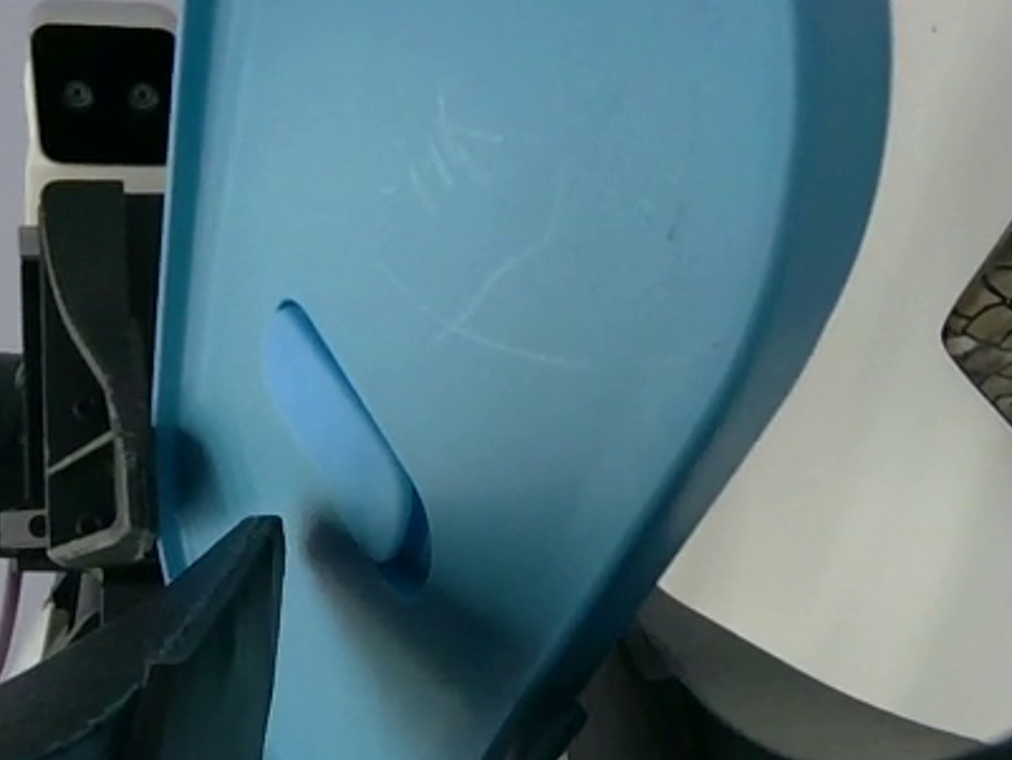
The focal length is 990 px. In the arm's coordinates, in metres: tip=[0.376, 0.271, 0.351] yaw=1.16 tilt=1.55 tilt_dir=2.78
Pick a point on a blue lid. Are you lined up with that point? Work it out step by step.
Blue lid: pixel (533, 61)
Spot straight below the gripper: (412, 536)
Offset right in the image: about 0.083 m
Offset up in the image: about -0.004 m
Image right, in the arm's axes = (cos(yaw), sin(yaw)) = (cos(1.16), sin(1.16)) = (0.399, 0.917)
Image up, in the arm's axes = (-sin(yaw), cos(yaw)) = (-0.917, 0.399)
Move = offset right * image right + offset up * image up = 0.083 * (0.399, 0.917) + (-0.004) * (-0.917, 0.399) = (0.037, 0.075) m
Target = tip + move = (0.376, 0.271) + (0.037, 0.075) = (0.413, 0.346) m
Distance to move = sqrt(0.037^2 + 0.075^2) = 0.084 m
Lined up (within 0.02 m)? 0.084 >= 0.02, so no
